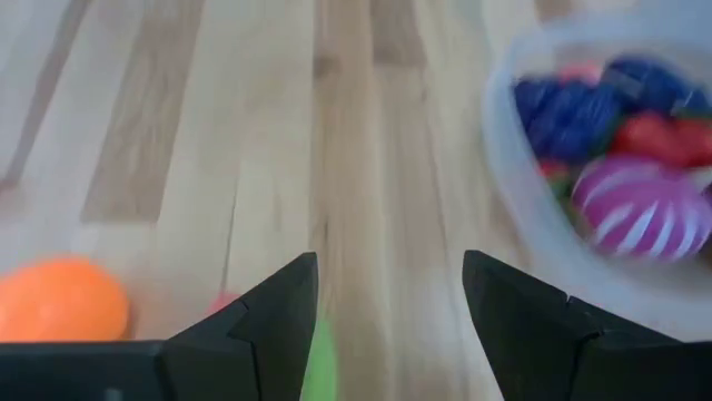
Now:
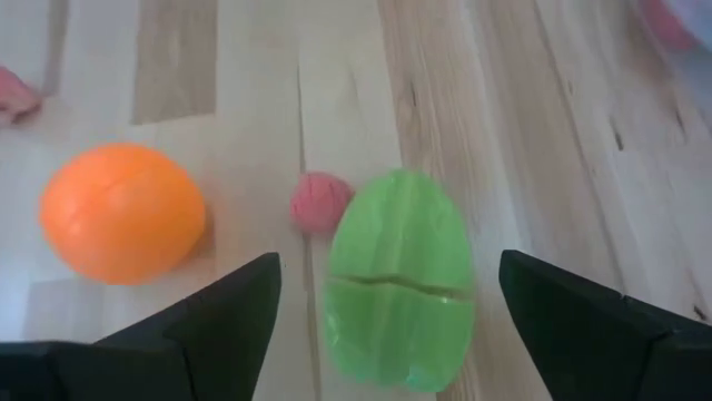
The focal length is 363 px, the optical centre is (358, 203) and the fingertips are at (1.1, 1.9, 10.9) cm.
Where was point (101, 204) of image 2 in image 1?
[33, 316]
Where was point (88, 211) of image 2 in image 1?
[19, 321]
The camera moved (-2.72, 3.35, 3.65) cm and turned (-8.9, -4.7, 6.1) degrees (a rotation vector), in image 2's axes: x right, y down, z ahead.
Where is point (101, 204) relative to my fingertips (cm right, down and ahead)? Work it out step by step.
Same point in image 1: (33, 316)
Lens distortion: small
Without the rotation = (33, 316) rotated by (8.9, 4.7, -6.1) degrees = (104, 280)
Disparity in y = 280 - 204 = 76 px
Pixels from centre = 280 - 203 = 77 px
Depth = (focal length * move down - pixels from centre * move ahead) / disparity = (363 * 3.35 - 77 * 3.65) / 76 = (1216.05 - 281.05) / 76 = 935 / 76 = 12.3 cm
Right of the camera = (x - centre x) * depth / focal length = (101 - 358) * 12.3 / 363 = -8.7 cm
Down from the camera = (y - centre y) * depth / focal length = (204 - 203) * 12.3 / 363 = 0.0 cm
From the fingertips = (right, down, depth) - fingertips = (-8.7, 0.0, 12.3) - (1.1, 1.9, 10.9) = (-9.8, -1.9, 1.4) cm
Is that point where the fingertips would close? no
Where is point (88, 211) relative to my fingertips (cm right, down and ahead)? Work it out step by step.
Same point in image 1: (19, 321)
Lens distortion: small
Without the rotation = (19, 321) rotated by (8.9, 4.7, -6.1) degrees = (93, 285)
Disparity in y = 285 - 211 = 74 px
Pixels from centre = 285 - 203 = 82 px
Depth = (focal length * move down - pixels from centre * move ahead) / disparity = (363 * 3.35 - 82 * 3.65) / 74 = (1216.05 - 299.3) / 74 = 916.75 / 74 = 12.4 cm
Right of the camera = (x - centre x) * depth / focal length = (88 - 358) * 12.4 / 363 = -9.2 cm
Down from the camera = (y - centre y) * depth / focal length = (211 - 203) * 12.4 / 363 = 0.3 cm
From the fingertips = (right, down, depth) - fingertips = (-9.2, 0.3, 12.4) - (1.1, 1.9, 10.9) = (-10.3, -1.6, 1.5) cm
Is that point where the fingertips would close? no
